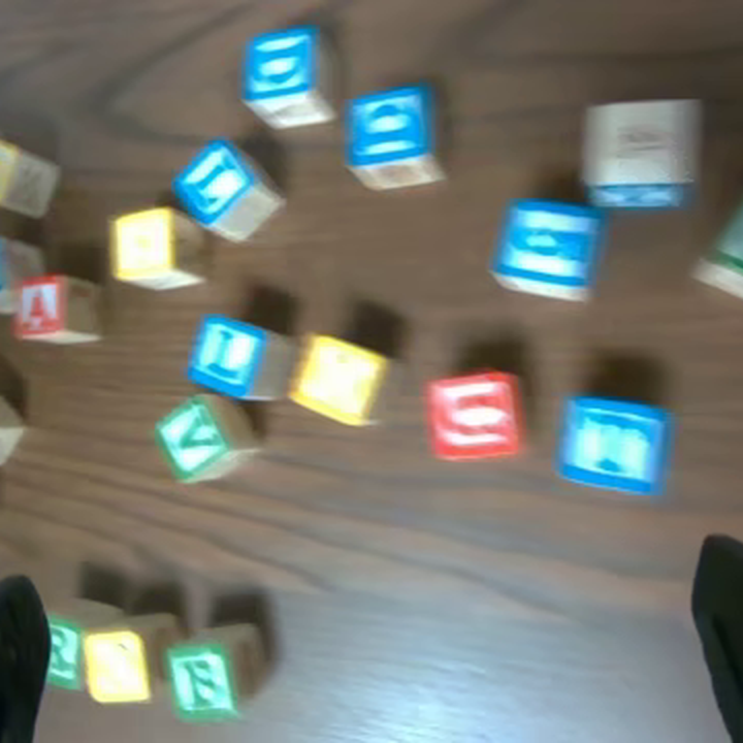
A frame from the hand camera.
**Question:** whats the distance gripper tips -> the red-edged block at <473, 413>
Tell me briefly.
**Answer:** 16.6 centimetres in a straight line.

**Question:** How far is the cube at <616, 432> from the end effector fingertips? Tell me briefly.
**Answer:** It measures 17.0 centimetres.

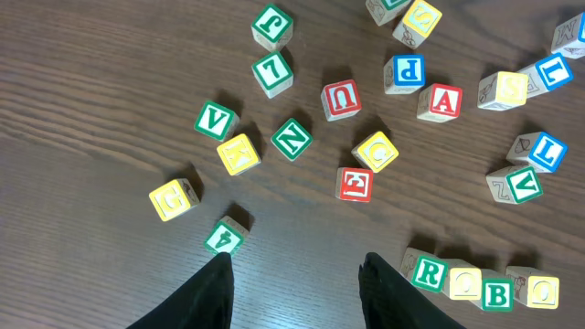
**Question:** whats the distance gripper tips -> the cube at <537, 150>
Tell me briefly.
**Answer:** 30.3 centimetres in a straight line.

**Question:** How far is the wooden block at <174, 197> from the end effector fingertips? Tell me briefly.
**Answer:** It measures 21.0 centimetres.

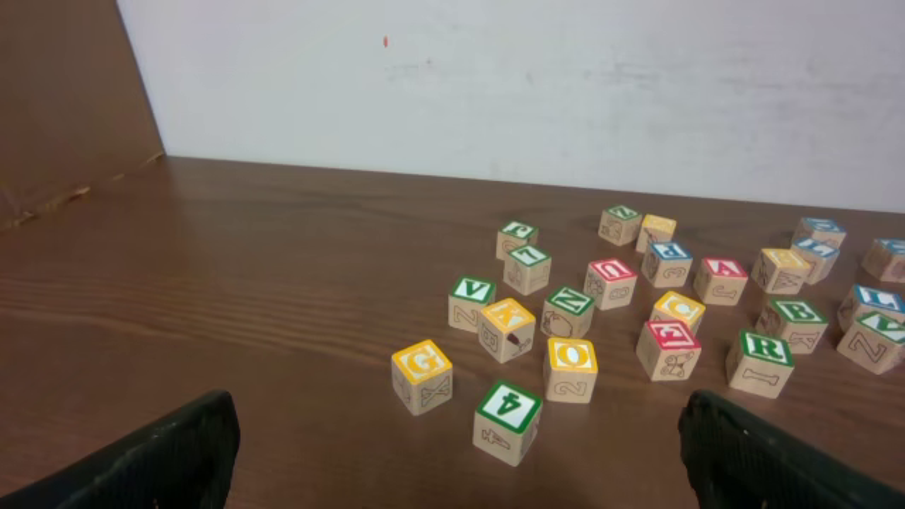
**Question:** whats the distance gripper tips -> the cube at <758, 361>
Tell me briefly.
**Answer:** 28.7 centimetres in a straight line.

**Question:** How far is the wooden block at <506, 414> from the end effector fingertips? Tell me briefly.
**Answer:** It measures 17.6 centimetres.

